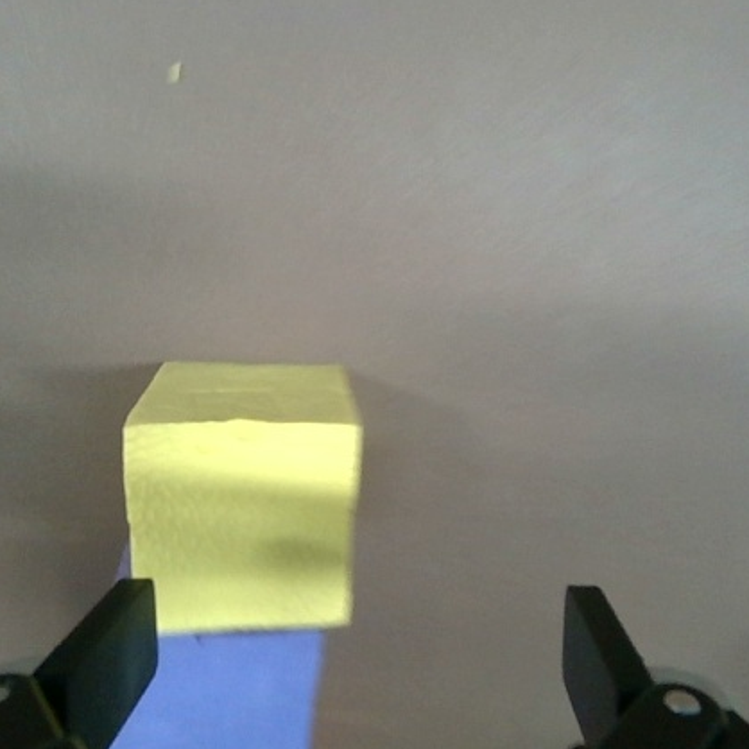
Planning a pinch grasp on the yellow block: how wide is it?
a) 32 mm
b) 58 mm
b)

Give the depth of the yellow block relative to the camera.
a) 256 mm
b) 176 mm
b)

